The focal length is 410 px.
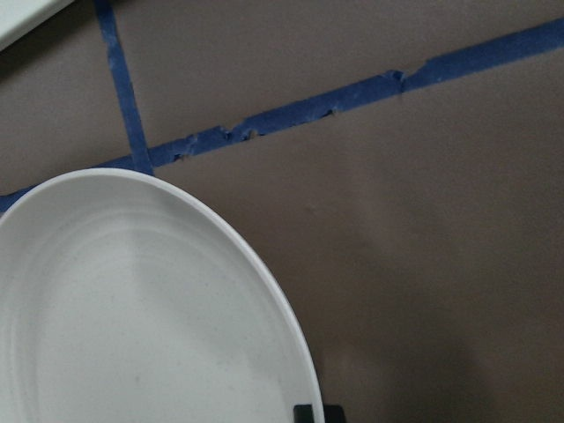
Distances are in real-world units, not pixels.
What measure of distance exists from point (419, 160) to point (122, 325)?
0.540 feet

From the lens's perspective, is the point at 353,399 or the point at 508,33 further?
the point at 353,399

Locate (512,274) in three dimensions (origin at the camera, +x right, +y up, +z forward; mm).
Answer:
(87, -24, 154)

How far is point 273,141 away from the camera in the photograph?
0.585ft

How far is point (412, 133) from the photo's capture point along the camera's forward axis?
0.529 ft

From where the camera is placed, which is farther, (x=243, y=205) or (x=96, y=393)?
(x=96, y=393)

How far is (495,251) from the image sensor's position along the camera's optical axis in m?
0.16

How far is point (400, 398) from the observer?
0.17m

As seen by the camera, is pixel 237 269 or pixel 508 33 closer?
pixel 508 33

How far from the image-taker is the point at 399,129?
0.534 feet

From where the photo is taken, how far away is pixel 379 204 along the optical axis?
0.17 meters

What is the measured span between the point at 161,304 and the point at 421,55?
6.30 inches

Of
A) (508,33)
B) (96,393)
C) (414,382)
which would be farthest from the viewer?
(96,393)

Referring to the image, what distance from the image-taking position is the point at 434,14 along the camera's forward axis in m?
0.15

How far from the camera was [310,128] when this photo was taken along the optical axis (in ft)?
0.57

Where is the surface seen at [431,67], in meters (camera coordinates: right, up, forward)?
(0.057, 0.055, 0.156)

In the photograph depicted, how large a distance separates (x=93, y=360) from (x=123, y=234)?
0.243 ft

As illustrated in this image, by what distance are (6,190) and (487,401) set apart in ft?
0.88

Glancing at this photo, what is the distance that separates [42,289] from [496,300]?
224 mm

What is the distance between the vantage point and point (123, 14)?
0.20m

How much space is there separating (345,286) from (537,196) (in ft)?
0.27

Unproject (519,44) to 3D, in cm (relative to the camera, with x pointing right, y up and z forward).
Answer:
(8.5, 6.0, 14.6)

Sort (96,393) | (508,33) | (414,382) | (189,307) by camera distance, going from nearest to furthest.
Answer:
(508,33), (414,382), (189,307), (96,393)
